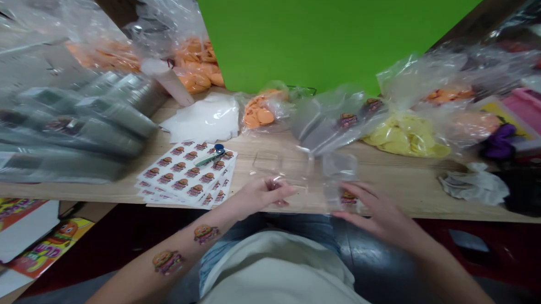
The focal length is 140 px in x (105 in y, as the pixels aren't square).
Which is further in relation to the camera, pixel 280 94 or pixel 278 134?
pixel 278 134

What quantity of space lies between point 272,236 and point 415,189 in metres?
0.439

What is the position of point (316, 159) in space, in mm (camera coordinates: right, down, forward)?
(138, 29, 424)

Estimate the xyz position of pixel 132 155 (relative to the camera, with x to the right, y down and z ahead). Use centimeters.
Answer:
(-38.9, 1.2, 41.9)

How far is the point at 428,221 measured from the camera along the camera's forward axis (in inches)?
31.33

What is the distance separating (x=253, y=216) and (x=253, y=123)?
45.3 cm

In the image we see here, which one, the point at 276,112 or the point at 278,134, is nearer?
the point at 276,112

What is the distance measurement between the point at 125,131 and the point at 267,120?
38.6cm

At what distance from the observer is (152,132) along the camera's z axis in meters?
0.471

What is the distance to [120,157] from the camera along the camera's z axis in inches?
15.56

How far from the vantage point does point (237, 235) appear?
0.431 meters

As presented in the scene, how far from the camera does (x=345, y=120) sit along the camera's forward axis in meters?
0.295

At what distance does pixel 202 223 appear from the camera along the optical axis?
0.703 ft

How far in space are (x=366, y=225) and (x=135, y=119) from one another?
617 millimetres

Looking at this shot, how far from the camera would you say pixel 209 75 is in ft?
1.790

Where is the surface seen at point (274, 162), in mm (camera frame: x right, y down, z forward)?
(14, 41, 436)

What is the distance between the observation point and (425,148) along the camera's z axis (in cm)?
43.5

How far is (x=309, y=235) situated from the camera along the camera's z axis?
0.424m

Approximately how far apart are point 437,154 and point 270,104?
586mm

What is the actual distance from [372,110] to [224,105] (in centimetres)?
46.8
